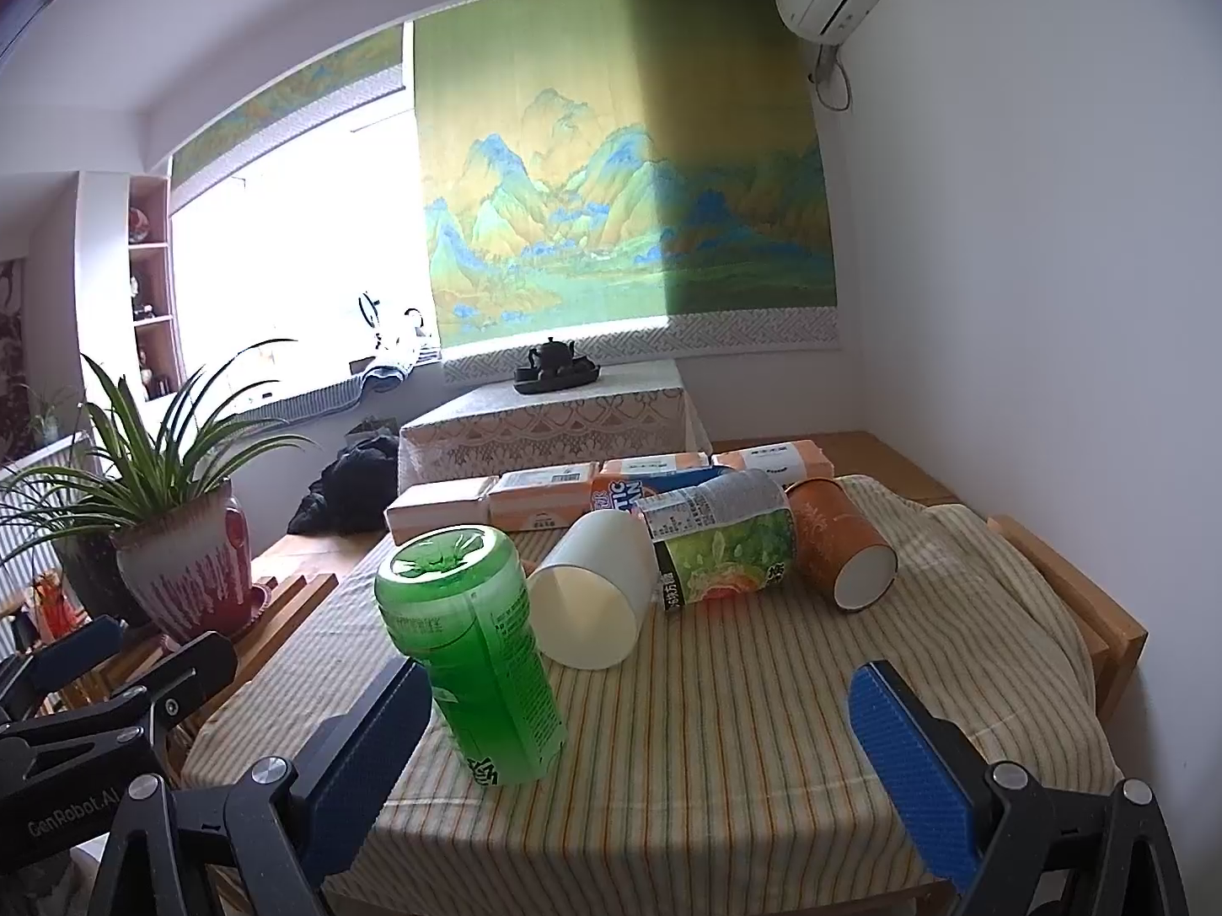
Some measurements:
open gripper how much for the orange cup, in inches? 2.3
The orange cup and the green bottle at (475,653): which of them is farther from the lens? orange cup
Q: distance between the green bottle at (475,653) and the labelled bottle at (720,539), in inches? 7.1
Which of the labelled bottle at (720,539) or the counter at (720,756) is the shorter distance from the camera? counter
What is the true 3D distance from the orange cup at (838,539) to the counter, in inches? 6.3
